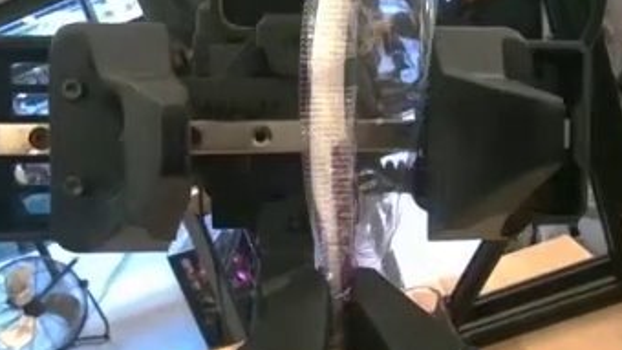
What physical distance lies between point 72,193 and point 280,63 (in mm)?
72

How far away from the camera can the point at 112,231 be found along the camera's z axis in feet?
0.472

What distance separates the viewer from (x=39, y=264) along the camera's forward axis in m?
3.416

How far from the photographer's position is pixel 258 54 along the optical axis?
7.07 inches

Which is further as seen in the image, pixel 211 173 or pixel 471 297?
pixel 471 297

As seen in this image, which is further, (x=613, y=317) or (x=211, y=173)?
(x=613, y=317)

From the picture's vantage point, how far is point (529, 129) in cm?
10.6

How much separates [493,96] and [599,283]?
62.6 centimetres

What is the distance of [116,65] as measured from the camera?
0.143 meters

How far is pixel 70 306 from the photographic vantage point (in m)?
3.248

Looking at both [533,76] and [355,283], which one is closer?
[355,283]

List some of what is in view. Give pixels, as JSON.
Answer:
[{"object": "wrapped pink-purple toothbrush", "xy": [344, 87]}]

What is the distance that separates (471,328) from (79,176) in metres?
0.595

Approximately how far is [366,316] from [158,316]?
3379 millimetres

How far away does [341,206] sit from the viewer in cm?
9.6

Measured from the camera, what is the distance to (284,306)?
0.285 ft

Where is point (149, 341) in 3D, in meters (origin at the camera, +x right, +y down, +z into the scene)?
(-0.834, 0.855, 3.000)

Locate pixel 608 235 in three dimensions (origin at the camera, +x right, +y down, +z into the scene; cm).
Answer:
(31.2, 6.4, 63.3)
